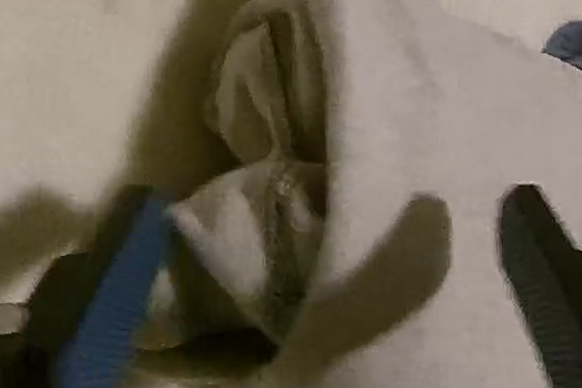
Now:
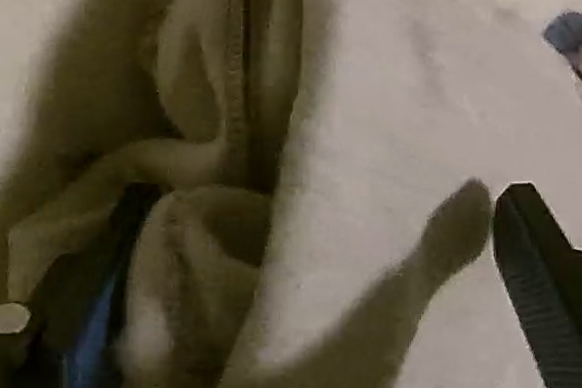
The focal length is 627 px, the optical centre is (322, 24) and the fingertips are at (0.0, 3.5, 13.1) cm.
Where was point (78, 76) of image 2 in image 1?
[157, 159]
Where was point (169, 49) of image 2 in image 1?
[226, 102]
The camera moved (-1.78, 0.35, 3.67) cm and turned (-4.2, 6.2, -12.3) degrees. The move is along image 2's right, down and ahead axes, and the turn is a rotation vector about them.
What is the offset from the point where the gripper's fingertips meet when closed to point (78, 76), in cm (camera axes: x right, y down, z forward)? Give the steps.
Match in image 1: (157, 159)
Lens distortion: too large to triangulate
Depth ≈ 11.5 cm
Right of the camera ≈ -4.7 cm
Down from the camera ≈ 1.0 cm
Offset = (right, down, depth) - fingertips = (-4.7, 1.0, 11.5) - (0.0, 3.5, 13.1) = (-4.7, -2.5, -1.6) cm
Would closing now pinch that exact spot? no
